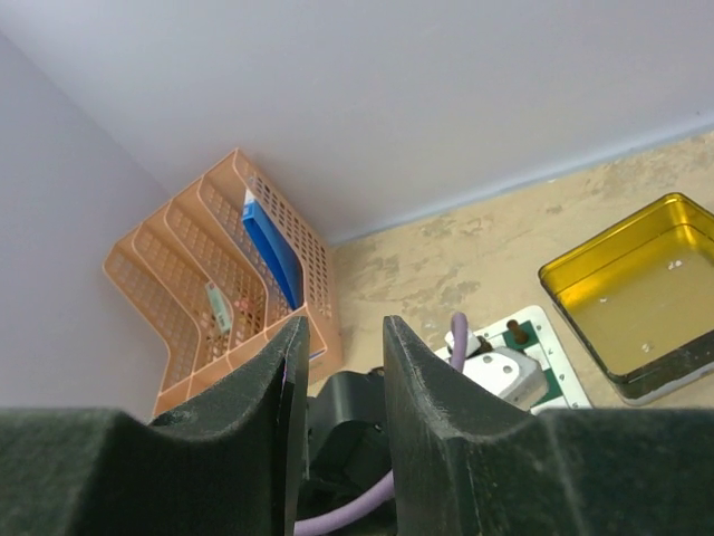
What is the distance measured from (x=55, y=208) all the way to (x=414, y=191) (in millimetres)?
637

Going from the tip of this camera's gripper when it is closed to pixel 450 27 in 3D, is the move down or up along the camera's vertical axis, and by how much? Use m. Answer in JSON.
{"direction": "up", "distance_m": 0.333}

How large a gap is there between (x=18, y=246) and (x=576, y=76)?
0.89 m

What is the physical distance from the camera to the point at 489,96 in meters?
0.70

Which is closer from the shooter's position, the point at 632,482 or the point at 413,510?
the point at 632,482

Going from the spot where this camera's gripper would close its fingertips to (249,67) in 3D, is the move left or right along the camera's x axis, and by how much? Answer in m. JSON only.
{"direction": "left", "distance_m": 0.167}

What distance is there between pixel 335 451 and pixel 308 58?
0.63 metres

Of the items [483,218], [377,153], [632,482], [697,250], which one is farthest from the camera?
[377,153]

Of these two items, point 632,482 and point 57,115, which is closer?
point 632,482

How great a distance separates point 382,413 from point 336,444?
0.095 feet

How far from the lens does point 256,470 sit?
6.8 centimetres

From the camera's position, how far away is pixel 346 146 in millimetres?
825

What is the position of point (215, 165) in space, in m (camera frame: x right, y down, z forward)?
(-0.247, -0.178, 0.845)

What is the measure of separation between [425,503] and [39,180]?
972mm

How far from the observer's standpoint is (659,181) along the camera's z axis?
60.6 centimetres

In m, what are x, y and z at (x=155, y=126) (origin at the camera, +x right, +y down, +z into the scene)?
(-0.382, -0.267, 0.911)

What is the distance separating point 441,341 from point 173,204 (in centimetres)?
54.3

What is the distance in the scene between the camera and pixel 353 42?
0.69 metres

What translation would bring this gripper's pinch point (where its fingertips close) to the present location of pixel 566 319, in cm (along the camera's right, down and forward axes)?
(23.0, 3.9, 37.6)

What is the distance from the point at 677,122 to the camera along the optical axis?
2.126ft

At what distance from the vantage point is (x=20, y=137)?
32.56 inches

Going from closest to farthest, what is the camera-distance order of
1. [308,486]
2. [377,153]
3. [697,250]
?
1. [308,486]
2. [697,250]
3. [377,153]

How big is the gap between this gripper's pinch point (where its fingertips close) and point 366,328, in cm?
60.6

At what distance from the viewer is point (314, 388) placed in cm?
72.9

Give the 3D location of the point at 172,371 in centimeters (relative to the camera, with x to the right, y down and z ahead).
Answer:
(-33.5, 18.7, 86.8)

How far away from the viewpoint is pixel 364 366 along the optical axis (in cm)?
70.1

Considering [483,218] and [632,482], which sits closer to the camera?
[632,482]
